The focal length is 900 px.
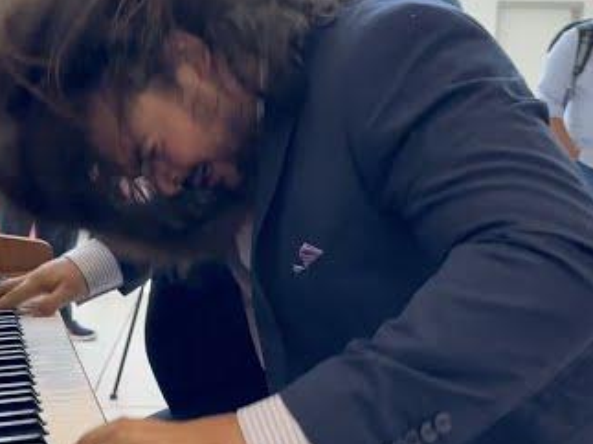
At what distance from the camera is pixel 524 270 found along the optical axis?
2.79ft

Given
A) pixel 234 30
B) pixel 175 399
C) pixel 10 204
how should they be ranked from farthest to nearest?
pixel 175 399 > pixel 10 204 > pixel 234 30

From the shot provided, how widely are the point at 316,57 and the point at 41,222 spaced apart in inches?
18.2

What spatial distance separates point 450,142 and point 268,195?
0.74 feet

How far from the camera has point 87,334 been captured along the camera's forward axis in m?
4.45

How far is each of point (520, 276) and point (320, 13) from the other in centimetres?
43

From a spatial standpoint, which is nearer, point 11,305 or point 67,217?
point 67,217

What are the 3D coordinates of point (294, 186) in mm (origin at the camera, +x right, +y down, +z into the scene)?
(-2, -40, 1006)

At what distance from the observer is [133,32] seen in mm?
971

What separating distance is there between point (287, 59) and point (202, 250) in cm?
31

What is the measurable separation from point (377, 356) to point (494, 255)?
15 centimetres

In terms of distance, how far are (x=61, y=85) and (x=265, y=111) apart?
234 millimetres

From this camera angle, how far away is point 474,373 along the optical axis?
84 cm

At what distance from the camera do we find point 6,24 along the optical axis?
1.01 meters

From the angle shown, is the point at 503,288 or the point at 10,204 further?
the point at 10,204

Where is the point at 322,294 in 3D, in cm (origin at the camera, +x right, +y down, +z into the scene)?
(3, 8, 101)

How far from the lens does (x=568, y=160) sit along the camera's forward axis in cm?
95

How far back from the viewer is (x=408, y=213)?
0.93 meters

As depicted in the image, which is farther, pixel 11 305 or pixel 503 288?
pixel 11 305

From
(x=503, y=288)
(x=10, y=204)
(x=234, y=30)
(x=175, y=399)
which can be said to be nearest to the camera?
(x=503, y=288)

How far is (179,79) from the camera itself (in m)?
1.01

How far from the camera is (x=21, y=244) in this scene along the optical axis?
192cm

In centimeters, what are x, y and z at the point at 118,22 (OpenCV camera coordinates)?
(-19, -21, 96)
